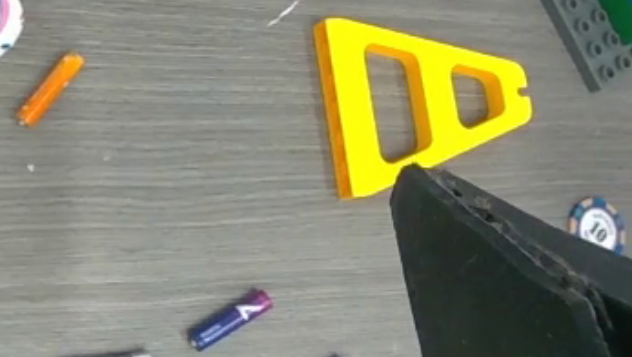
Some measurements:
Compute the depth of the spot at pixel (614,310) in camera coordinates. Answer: ~8.9 cm
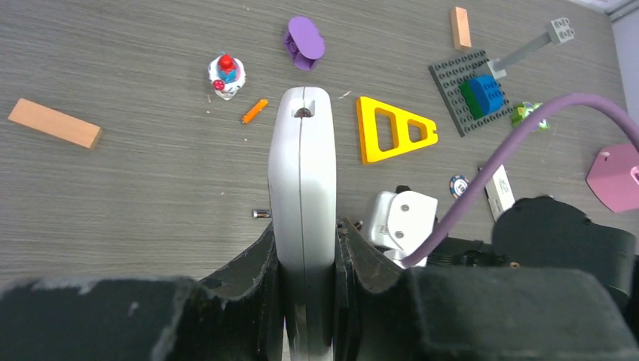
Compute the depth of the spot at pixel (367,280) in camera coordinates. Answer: ~7.5 cm
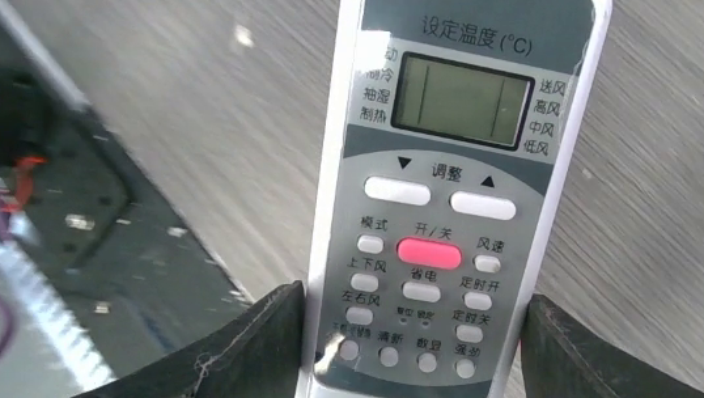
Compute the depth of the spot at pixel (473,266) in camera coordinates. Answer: ~12.5 cm
